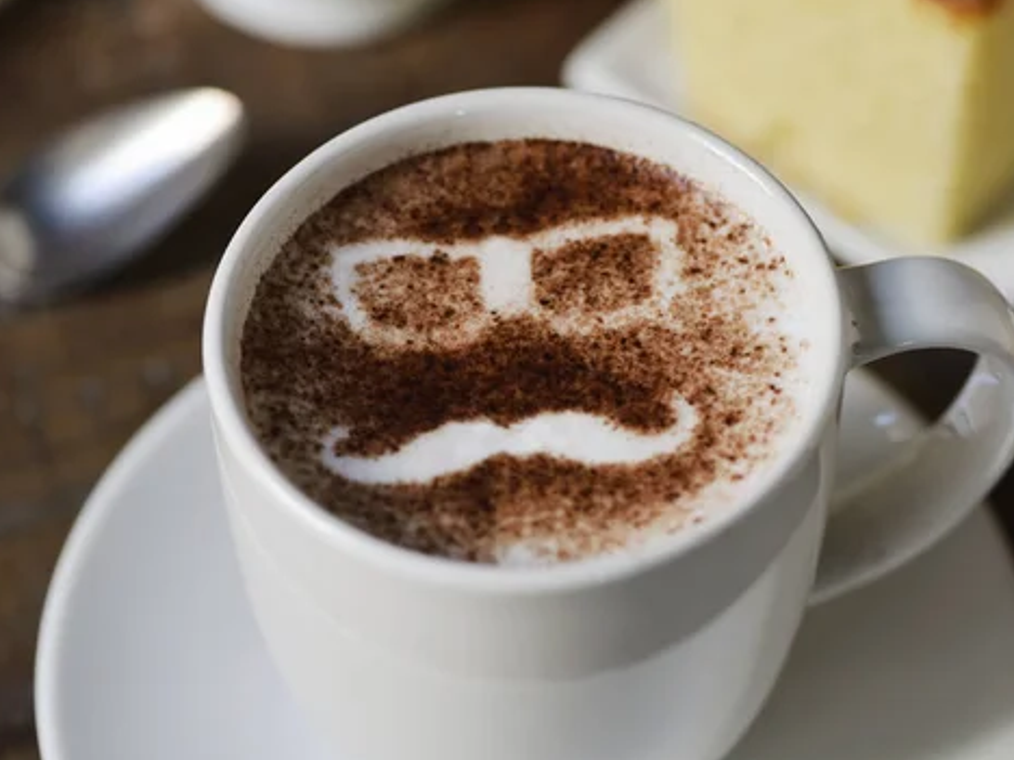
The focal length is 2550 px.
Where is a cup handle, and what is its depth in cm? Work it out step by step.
Pixel: (941, 449)
Edge pixels: (880, 574), (963, 267)
Size in the image = √((963 - 880)² + (574 - 267)²) = 318 px
Real size ≈ 4.4 cm
Distance from the camera = focal length · real size / size in the image = 2550 · 4.4 / 318 = 35.3 cm
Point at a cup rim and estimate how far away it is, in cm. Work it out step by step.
Pixel: (495, 574)
Edge pixels: (202, 367), (846, 341)
Size in the image = √((846 - 202)² + (367 - 341)²) = 645 px
Real size ≈ 7.9 cm
Distance from the camera = focal length · real size / size in the image = 2550 · 7.9 / 645 = 31.2 cm
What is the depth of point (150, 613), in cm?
36.9
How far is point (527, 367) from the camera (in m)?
0.329
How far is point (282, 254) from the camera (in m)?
0.338
